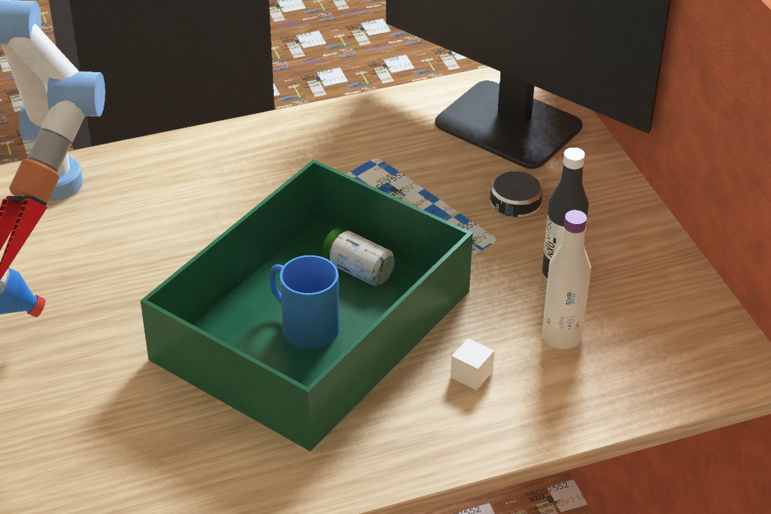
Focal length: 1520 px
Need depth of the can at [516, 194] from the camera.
2.47 m
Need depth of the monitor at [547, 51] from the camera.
2.51 m
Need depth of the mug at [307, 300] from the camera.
2.18 m
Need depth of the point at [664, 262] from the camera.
2.40 m
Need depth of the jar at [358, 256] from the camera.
2.32 m
